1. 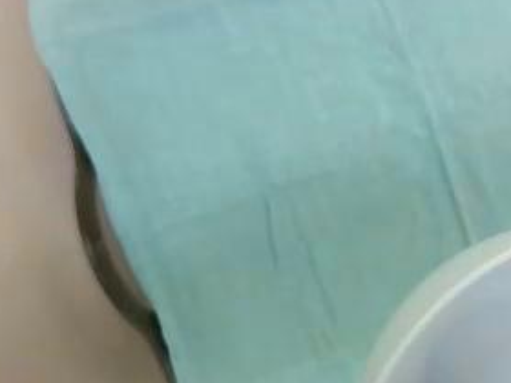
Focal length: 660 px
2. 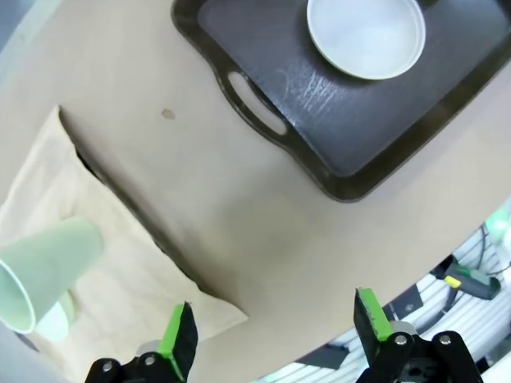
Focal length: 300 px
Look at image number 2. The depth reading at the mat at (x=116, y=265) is 33 cm.
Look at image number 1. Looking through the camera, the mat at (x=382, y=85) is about 35 cm away.
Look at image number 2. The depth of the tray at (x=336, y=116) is 31 cm.
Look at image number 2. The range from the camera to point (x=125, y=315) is 35 cm.
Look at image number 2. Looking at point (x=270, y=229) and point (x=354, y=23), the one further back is point (x=270, y=229).
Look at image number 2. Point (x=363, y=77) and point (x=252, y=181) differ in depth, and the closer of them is point (x=363, y=77).
